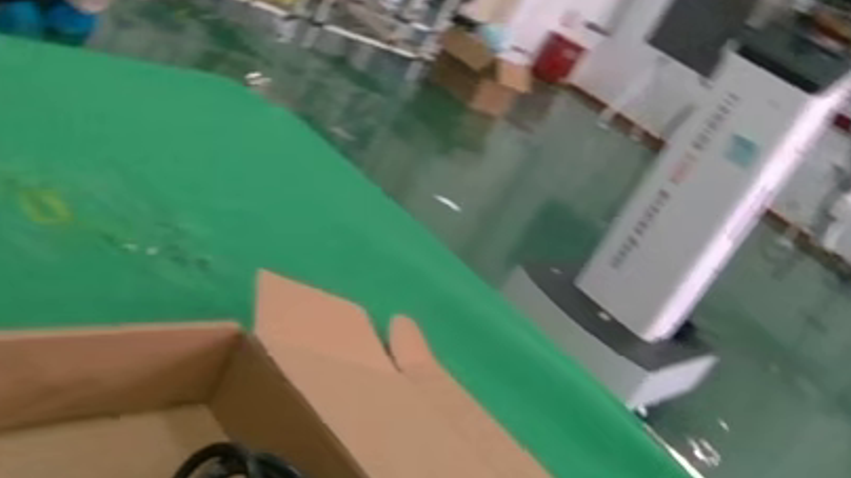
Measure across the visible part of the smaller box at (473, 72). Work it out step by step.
True size ~ 59.5 cm
Opposite edges: (442, 51), (514, 99)
Size in the image = sqrt((514 - 442)**2 + (99 - 51)**2) = 87 px
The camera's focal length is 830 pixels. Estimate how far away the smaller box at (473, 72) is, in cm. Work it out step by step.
Depth = focal length * true size / size in the image = 830 * 59.5 / 87 = 567.6 cm
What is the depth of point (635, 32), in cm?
712.6
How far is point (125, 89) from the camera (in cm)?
80.6
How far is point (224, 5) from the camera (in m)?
4.713
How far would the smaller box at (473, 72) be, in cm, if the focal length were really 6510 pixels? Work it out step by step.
Depth = focal length * true size / size in the image = 6510 * 59.5 / 87 = 4452.2 cm
